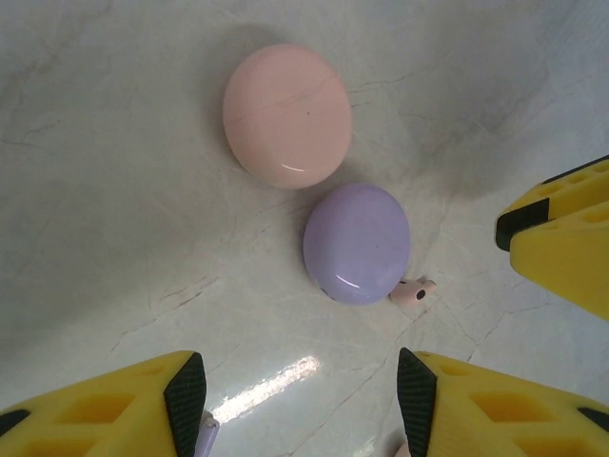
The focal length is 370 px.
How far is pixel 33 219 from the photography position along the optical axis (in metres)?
0.102

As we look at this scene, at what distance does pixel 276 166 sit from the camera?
0.407 ft

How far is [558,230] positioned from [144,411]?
0.136 m

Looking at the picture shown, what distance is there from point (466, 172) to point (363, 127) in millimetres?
82

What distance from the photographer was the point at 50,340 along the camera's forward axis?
0.344 feet

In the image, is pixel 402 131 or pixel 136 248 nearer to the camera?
pixel 136 248

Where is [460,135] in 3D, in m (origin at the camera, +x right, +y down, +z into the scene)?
(0.090, -0.053, 0.208)

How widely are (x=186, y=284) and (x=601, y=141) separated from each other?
375 mm

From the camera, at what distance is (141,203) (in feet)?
0.384

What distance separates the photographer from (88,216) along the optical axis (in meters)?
0.109

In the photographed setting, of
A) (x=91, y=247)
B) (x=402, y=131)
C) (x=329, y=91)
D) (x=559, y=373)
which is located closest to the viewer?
(x=91, y=247)

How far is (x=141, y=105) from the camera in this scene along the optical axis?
0.116 meters

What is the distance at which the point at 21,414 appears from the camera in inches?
2.42

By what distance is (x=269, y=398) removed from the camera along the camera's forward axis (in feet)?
0.477

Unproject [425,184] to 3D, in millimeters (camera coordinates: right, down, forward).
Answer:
(66, -24, 193)

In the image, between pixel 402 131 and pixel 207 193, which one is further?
pixel 402 131

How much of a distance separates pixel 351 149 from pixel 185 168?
0.074 m

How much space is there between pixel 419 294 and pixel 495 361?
0.112 metres

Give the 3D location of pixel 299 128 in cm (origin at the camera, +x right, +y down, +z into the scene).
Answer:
(0.0, -3.4, 12.5)

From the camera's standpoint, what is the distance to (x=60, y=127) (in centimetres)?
10.5

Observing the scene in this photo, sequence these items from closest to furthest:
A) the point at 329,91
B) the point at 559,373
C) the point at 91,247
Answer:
1. the point at 91,247
2. the point at 329,91
3. the point at 559,373

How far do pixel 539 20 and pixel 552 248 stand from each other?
210 millimetres

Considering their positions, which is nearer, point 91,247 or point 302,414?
point 91,247
